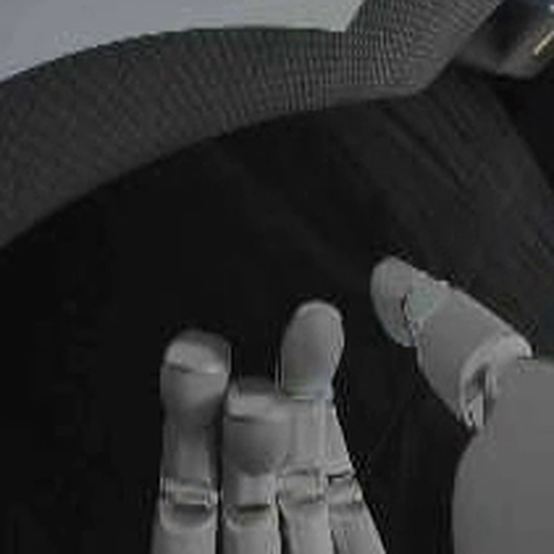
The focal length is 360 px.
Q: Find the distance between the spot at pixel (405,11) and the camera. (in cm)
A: ~38.3 centimeters
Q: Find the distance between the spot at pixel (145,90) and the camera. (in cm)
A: ~23.5 centimeters
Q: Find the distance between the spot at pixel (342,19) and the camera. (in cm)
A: ~32.3 centimeters
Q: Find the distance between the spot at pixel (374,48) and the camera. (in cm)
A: ~41.9 centimeters
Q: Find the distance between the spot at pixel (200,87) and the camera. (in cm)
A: ~27.6 centimeters
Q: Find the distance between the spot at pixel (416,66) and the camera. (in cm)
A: ~55.7 centimeters
